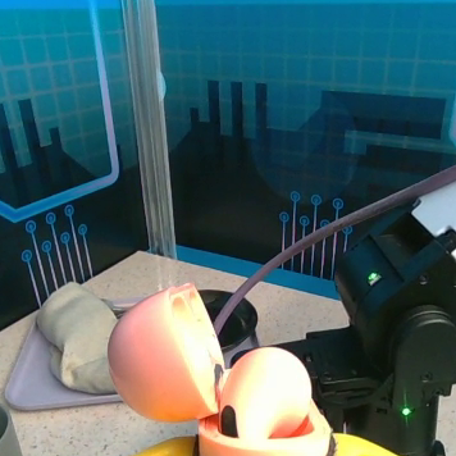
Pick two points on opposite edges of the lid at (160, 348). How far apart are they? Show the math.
Physical size ≈ 2.0 cm
Edge pixels: (142, 300), (188, 421)
Size in pixels = √((188 - 142)² + (421 - 300)²) = 129 px
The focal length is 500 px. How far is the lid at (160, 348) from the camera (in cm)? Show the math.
Depth = focal length · physical size / size in pixels = 500 · 2.0 / 129 = 7.8 cm
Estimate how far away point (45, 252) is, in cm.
75.3
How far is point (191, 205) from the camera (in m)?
0.925
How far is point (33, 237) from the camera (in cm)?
72.9
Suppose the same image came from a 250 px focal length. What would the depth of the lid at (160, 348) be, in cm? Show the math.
Depth = focal length · physical size / size in pixels = 250 · 2.0 / 129 = 3.9 cm
